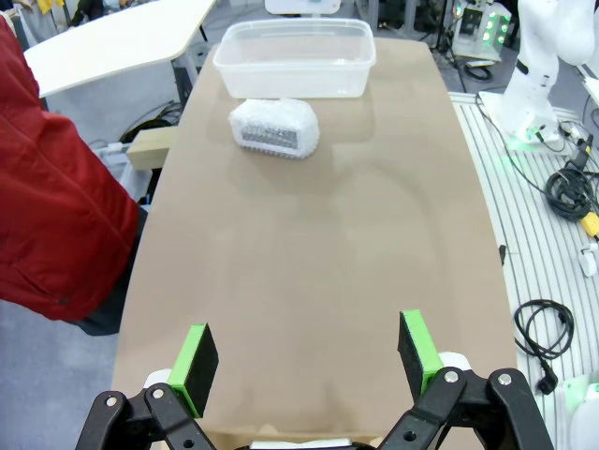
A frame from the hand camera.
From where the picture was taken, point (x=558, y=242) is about 25.0 in away.
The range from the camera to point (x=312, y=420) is 15.5 in.
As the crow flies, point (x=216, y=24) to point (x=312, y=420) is 125.1 in.
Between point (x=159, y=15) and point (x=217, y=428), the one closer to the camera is point (x=217, y=428).
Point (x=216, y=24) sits 103.8 in from the camera.
